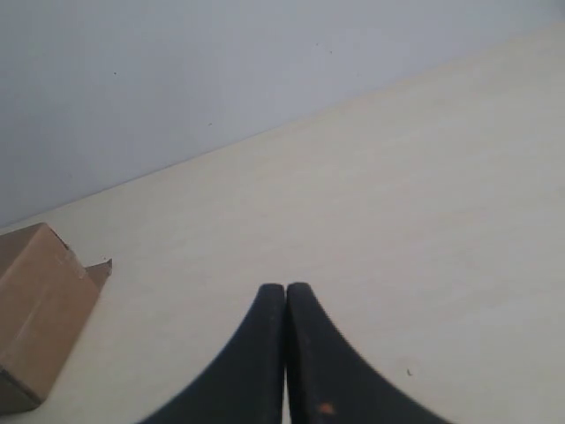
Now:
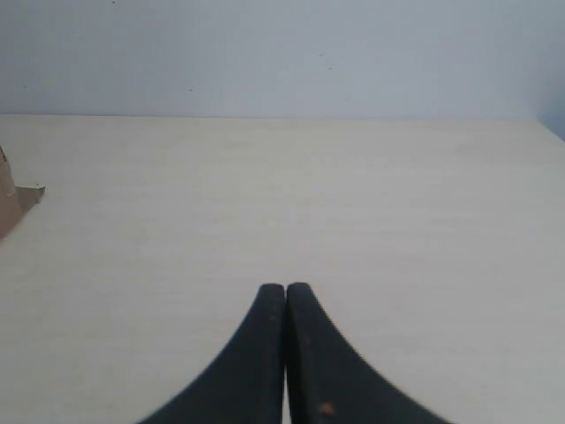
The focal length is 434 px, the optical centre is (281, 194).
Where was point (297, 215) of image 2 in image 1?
[341, 205]
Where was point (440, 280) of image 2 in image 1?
[505, 221]
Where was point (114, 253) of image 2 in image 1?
[184, 298]
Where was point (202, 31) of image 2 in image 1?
[199, 67]
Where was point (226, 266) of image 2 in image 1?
[287, 277]
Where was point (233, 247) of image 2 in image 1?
[289, 258]
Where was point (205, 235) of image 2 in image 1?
[260, 255]
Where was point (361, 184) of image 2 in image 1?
[396, 153]
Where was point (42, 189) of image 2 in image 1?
[110, 261]
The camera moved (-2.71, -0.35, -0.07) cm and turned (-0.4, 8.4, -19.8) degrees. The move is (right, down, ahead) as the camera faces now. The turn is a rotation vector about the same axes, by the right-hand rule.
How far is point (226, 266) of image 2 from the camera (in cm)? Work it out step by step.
Match in image 1: (287, 277)
Lens distortion: small
Corrected for the turn = (287, 277) rotated by (0.4, -8.4, 19.8) degrees = (196, 261)
Disparity in x = 196 - 226 = -30 px
Pixels from centre = 196 - 281 = -85 px
Depth = (focal length * move right - pixels from centre * move ahead) / disparity = (434 * (-2.71) - (-85) * (-0.07)) / (-30) = (-1176.14 - 5.95) / (-30) = -1182.09 / (-30) = 39.4 cm
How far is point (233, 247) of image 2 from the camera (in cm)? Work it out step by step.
Match in image 1: (289, 258)
Lens distortion: small
Corrected for the turn = (289, 258) rotated by (0.4, -8.4, 19.8) degrees = (204, 244)
Disparity in x = 204 - 233 = -29 px
Pixels from centre = 204 - 281 = -77 px
Depth = (focal length * move right - pixels from centre * move ahead) / disparity = (434 * (-2.71) - (-77) * (-0.07)) / (-29) = (-1176.14 - 5.39) / (-29) = -1181.53 / (-29) = 40.7 cm
